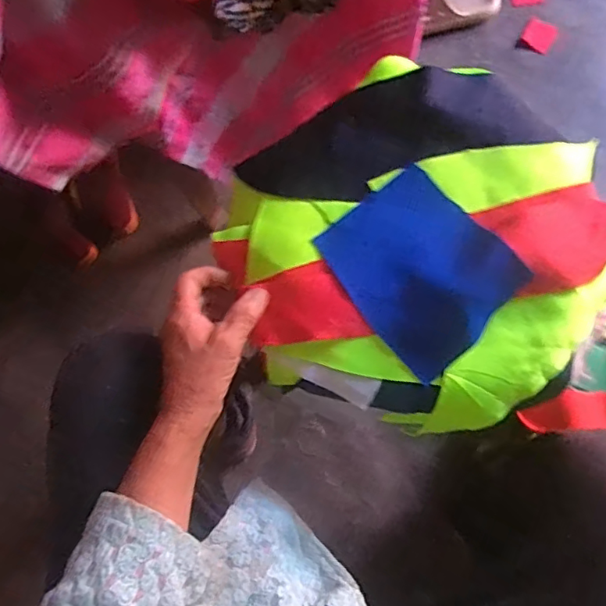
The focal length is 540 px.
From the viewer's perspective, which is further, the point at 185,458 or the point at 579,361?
the point at 579,361

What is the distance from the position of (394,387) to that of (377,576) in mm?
499

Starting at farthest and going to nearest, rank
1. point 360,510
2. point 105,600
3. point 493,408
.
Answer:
1. point 360,510
2. point 493,408
3. point 105,600

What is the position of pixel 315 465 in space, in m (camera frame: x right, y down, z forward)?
(0.019, 0.253, 0.842)

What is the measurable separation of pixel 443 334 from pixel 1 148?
41.6 cm

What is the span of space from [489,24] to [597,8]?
0.214 metres

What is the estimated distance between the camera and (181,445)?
1.284 ft

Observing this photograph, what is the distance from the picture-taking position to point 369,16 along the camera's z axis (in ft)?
2.097

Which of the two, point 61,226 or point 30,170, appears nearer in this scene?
point 30,170

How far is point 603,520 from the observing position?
0.416 metres

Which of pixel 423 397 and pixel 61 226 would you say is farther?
pixel 61 226

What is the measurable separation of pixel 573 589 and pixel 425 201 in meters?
0.324

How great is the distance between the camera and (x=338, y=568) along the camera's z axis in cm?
45.6

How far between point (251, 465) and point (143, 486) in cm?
47.1

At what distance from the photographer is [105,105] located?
52.1 cm

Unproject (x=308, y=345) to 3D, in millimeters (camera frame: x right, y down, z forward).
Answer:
(5, 35, 440)

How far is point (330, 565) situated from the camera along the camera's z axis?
0.460 meters

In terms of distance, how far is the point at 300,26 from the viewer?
0.650 meters

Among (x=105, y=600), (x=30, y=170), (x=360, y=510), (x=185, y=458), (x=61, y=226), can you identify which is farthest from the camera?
(x=61, y=226)

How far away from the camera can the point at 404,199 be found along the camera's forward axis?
0.451m

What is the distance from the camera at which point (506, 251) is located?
0.419 metres

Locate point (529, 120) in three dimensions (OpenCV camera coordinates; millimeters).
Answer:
(197, -159, 460)

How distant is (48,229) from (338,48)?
56.0 centimetres
